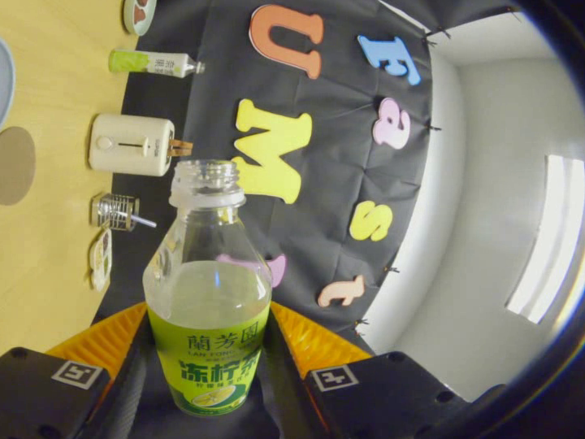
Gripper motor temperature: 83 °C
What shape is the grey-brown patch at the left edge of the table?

Round or oval

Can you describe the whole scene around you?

My gripper is around a clear plastic bottle with a green label and pale liquid inside. Beyond it is a light wood-coloured table with a cream toaster, a green and white bottle or tube and a few other items, next to a black cloth with colourful letters on it. A plain pale wall and a bright light are on the right side of the view.

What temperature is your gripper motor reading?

83 °C

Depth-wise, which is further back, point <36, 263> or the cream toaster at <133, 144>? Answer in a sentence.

The cream toaster at <133, 144> sits farther back.

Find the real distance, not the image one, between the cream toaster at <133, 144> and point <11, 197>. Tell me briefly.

~26.8 cm

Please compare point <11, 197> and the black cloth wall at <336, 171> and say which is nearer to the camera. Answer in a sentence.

The closer one is point <11, 197>.

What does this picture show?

It shows a robot gripper at a green-labelled drink bottle, with a table of household items and a black cloth with colourful letters behind it.

